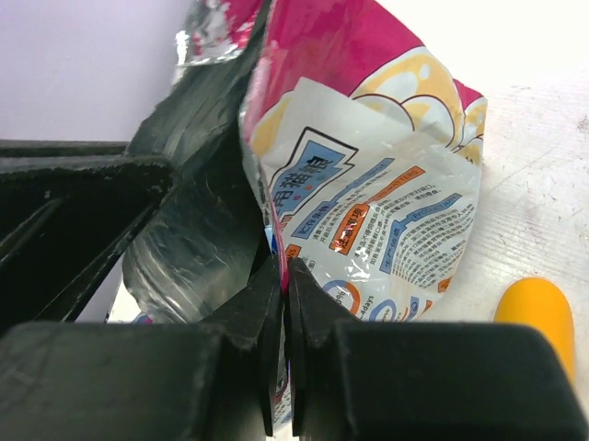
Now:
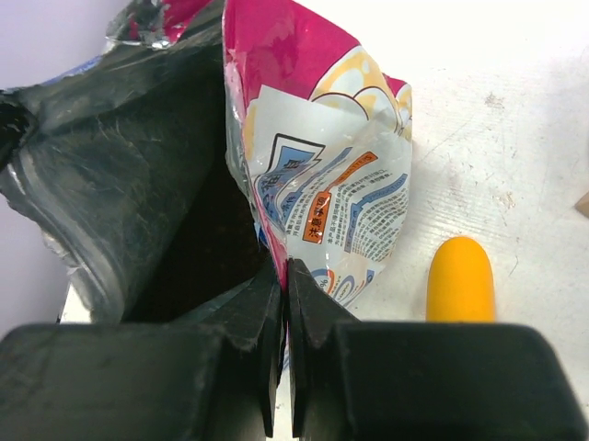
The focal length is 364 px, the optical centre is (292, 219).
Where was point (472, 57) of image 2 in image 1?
[564, 75]
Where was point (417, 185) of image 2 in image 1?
[486, 214]
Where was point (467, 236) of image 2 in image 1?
[545, 278]
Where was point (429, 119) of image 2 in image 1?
[506, 143]
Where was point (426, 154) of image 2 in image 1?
[500, 182]
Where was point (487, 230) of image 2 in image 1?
[569, 273]
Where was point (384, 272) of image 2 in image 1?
[439, 306]
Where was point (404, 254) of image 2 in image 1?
[467, 290]
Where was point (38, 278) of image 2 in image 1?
hidden
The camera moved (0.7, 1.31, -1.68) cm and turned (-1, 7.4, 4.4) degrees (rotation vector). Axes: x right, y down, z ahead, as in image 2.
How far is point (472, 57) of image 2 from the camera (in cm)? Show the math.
Same point in image 1: (564, 75)
Lens distortion: small
Without the rotation = (564, 75) rotated by (1, -7.4, -4.4) degrees = (488, 62)
Parallax in x = 488 - 472 = 16 px
Pixels from centre = 488 - 292 = 196 px
Depth = (focal length * move right - pixels from centre * move ahead) / parallax = (364 * 0.7 - 196 * (-1.68)) / 16 = (254.8 - (-329.28)) / 16 = 584.08 / 16 = 36.5 cm
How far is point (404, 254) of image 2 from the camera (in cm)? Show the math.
Same point in image 1: (467, 290)
Lens distortion: small
Without the rotation = (467, 290) rotated by (1, -7.4, -4.4) degrees = (416, 269)
Parallax in y = 269 - 254 = 15 px
Pixels from centre = 269 - 219 = 50 px
Depth = (focal length * move down - pixels from centre * move ahead) / parallax = (364 * 1.31 - 50 * (-1.68)) / 15 = (476.84 - (-84)) / 15 = 560.84 / 15 = 37.4 cm
